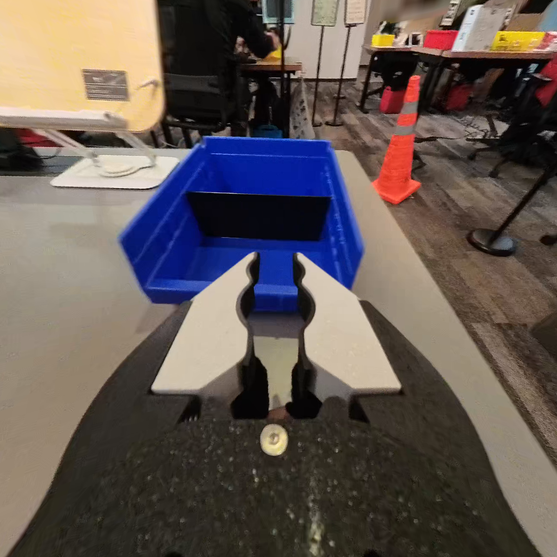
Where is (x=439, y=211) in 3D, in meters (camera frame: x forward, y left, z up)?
(1.679, -1.160, 0.485)

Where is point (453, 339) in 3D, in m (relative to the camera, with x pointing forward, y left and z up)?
(0.253, -0.190, -0.066)

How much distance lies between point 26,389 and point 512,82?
6.126 m

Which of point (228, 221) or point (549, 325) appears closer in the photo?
point (228, 221)

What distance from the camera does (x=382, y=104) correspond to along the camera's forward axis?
3.611 metres

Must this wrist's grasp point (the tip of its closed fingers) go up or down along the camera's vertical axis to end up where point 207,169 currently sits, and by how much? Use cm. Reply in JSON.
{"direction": "up", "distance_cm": 16.6}

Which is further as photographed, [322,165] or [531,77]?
[531,77]

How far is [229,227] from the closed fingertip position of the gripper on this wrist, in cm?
22.1

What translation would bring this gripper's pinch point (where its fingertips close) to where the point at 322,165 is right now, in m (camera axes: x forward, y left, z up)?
(0.252, -0.076, 0.181)

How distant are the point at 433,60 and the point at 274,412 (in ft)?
9.331

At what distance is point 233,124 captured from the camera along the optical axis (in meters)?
1.724

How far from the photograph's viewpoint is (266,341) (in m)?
0.249

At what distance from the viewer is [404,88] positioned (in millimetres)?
3477

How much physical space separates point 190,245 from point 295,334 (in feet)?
0.627

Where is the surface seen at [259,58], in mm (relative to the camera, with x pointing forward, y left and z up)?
(1735, 143, 1634)

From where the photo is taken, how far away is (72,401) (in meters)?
0.207

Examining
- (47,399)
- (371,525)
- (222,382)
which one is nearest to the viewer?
(371,525)

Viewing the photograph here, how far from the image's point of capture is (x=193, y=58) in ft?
4.493

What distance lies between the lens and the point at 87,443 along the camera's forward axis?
5.3 cm

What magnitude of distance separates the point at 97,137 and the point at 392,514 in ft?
11.882

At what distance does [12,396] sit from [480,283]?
1634mm

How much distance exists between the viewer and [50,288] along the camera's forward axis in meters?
0.295

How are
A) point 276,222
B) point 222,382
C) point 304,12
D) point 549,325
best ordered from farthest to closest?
point 304,12 → point 549,325 → point 276,222 → point 222,382

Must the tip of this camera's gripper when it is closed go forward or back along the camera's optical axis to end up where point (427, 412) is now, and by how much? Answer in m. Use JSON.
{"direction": "back", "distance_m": 0.094}

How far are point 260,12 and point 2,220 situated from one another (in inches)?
108.65

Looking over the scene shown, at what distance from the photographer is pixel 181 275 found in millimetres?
300

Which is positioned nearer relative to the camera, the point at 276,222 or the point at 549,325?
the point at 276,222
